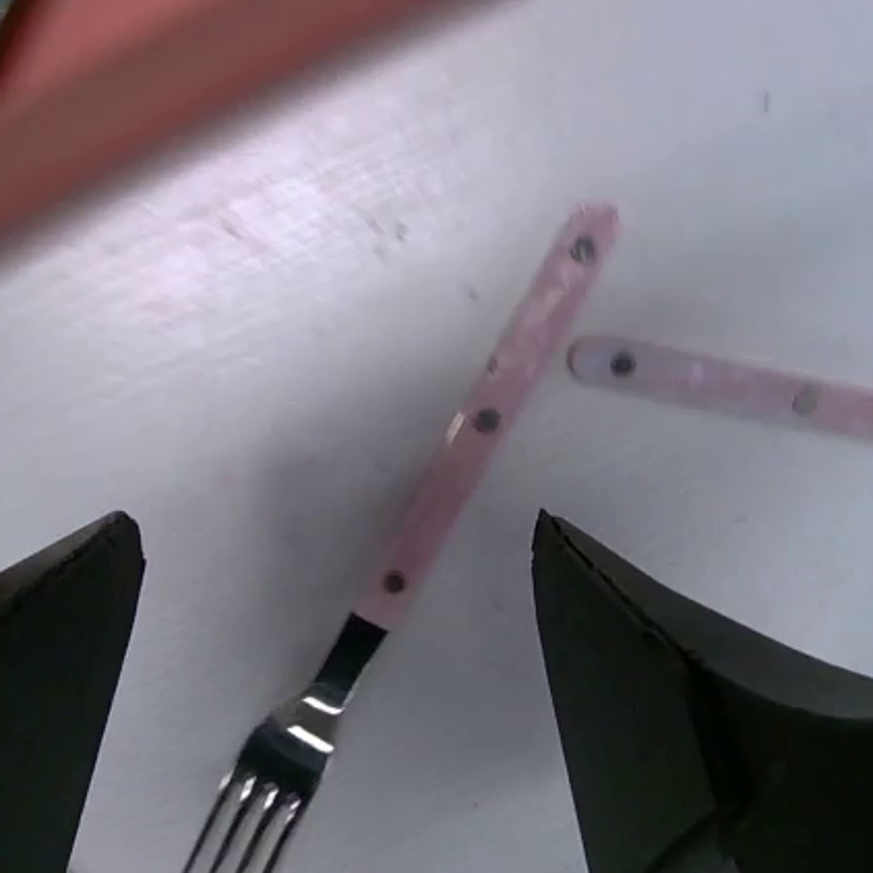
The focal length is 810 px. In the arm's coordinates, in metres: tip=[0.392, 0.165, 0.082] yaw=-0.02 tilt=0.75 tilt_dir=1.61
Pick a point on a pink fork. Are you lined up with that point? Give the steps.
Pink fork: pixel (454, 476)
Spot straight below the gripper: (358, 477)
Error right in the picture ≈ 0.024 m
Error up in the picture ≈ 0.000 m
Picture right, in the arm's axes = (cos(yaw), sin(yaw)) = (cos(-0.02), sin(-0.02)) = (1.000, -0.020)
Picture up, in the arm's axes = (-sin(yaw), cos(yaw)) = (0.020, 1.000)
Move = error right × picture right + error up × picture up = 0.024 × (1.000, -0.020) + 0.000 × (0.020, 1.000) = (0.024, 0.000) m
Goal = tip + move = (0.392, 0.165) + (0.024, 0.000) = (0.416, 0.165) m
Length of the move = √(0.024² + 0.000²) = 0.024 m
Lined up (within 0.02 m)? 0.024 ≥ 0.02, so no
